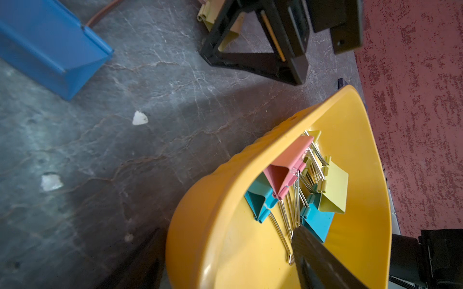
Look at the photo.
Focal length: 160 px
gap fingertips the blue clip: 5 inches.
